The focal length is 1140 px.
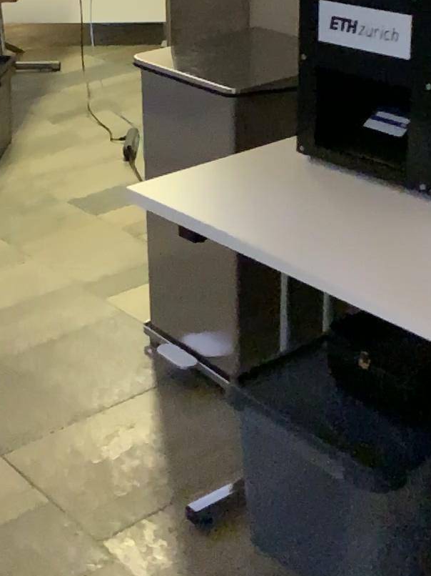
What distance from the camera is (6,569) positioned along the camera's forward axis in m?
2.20

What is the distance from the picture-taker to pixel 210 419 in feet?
8.80

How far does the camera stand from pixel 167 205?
1.94m

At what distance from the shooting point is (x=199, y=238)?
1.98 m

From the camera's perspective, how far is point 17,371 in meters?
2.85

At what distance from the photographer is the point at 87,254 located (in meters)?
3.48

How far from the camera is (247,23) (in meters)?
3.37

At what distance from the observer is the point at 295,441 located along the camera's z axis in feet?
6.62

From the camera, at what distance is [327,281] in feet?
5.58
